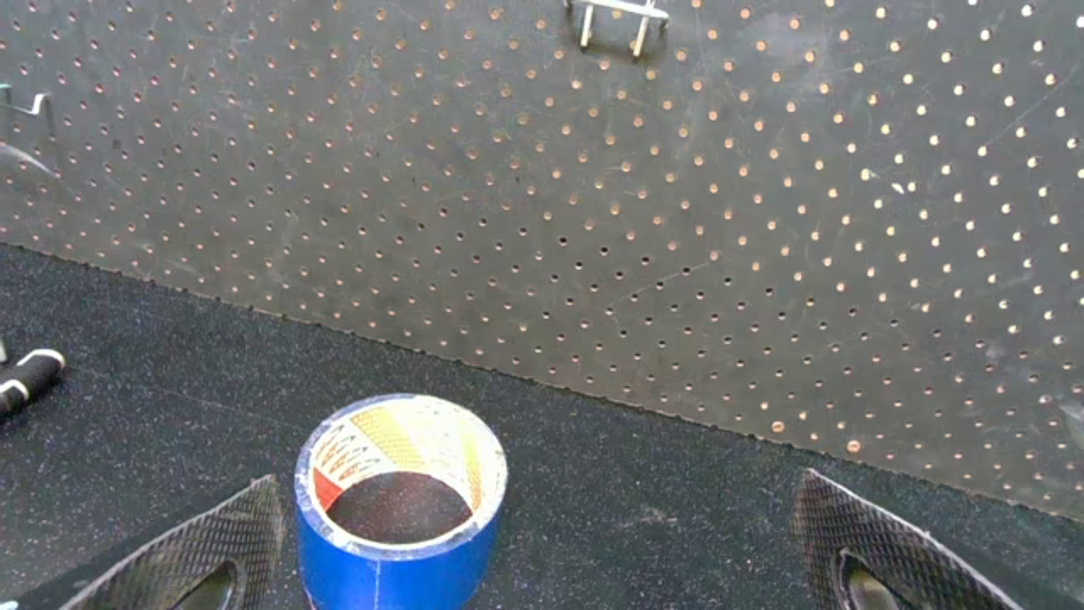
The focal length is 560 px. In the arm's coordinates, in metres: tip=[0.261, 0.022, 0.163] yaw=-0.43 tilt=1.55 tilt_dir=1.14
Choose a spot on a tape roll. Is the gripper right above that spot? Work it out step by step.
Tape roll: at (390, 568)
Where the gripper would land: below the image
Gap right in the image: about -0.033 m
Gap up in the image: about 0.053 m
Image right, in the arm's axes = (cos(yaw), sin(yaw)) = (cos(-0.43), sin(-0.43)) = (0.909, -0.417)
Image up, in the arm's axes = (-sin(yaw), cos(yaw)) = (0.417, 0.909)
Move = gap right * image right + gap up * image up = -0.033 * (0.909, -0.417) + 0.053 * (0.417, 0.909) = (-0.008, 0.062) m
New position = tip + move = (0.261, 0.022) + (-0.008, 0.062) = (0.253, 0.084) m
Length of the move = sqrt((-0.008)^2 + 0.062^2) = 0.063 m
Lined up (within 0.02 m)? 0.063 >= 0.02, so no
